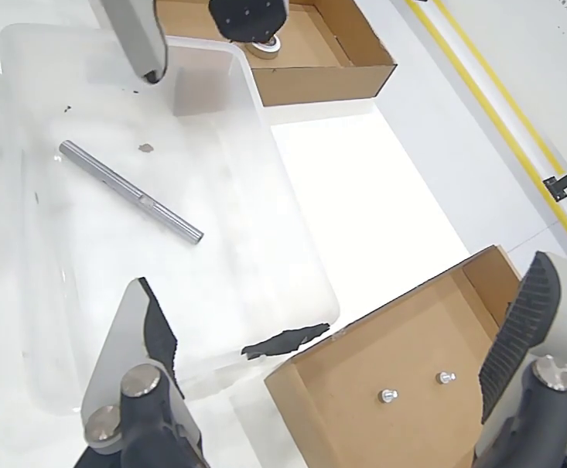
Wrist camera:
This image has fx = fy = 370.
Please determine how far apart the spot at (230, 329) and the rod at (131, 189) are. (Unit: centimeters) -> I'd say 16.1 centimeters.
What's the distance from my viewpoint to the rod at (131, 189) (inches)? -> Looks like 14.8 inches.
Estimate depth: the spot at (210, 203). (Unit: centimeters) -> Looks like 40.8 centimeters.
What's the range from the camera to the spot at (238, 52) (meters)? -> I'd say 0.386 meters.
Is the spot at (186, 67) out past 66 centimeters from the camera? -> No
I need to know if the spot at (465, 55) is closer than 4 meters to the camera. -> Yes
